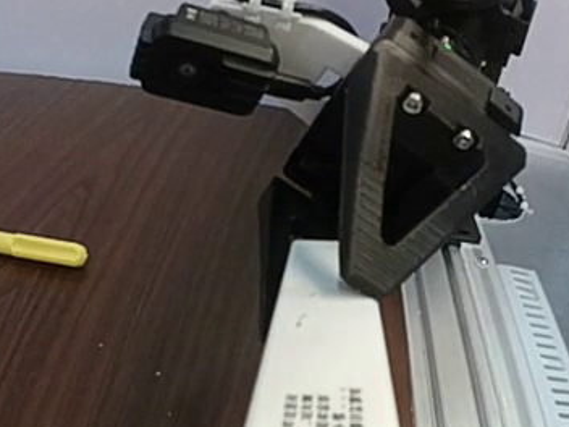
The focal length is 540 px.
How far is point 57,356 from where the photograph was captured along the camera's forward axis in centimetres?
30.2

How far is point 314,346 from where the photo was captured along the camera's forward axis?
0.383ft

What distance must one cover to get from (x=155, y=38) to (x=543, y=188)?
53.0cm

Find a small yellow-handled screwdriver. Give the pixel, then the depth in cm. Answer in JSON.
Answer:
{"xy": [21, 246], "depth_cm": 36.1}

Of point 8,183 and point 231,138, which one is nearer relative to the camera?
point 8,183

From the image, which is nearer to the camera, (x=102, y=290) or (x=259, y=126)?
(x=102, y=290)

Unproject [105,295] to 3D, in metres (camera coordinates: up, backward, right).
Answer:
(-0.055, -0.354, -0.122)

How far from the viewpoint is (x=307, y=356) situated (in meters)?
0.113

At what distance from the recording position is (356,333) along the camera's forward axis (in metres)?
0.122

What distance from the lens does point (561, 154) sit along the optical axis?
0.695m

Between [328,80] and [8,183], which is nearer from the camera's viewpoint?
[328,80]

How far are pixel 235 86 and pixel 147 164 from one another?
0.321 meters

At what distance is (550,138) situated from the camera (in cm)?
70.6

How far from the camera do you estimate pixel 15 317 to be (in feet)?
1.055

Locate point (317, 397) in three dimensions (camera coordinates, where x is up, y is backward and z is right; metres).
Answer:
(-0.034, -0.098, 0.006)

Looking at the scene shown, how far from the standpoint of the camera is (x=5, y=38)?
70.3 centimetres

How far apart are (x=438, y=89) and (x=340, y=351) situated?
0.098 meters

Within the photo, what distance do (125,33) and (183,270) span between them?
436 millimetres
